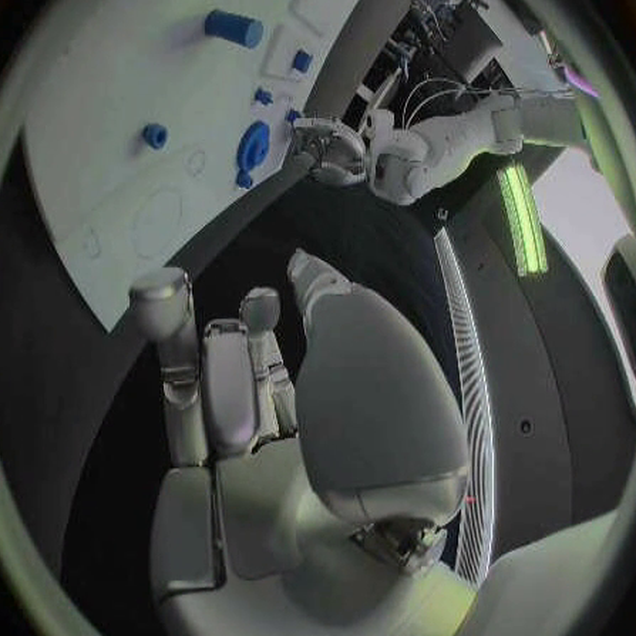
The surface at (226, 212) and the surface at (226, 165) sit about 0.096 meters from each other.
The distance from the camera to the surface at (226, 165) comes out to 0.199 meters.
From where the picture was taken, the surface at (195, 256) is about 0.262 meters away.
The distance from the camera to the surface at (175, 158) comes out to 0.118 meters.
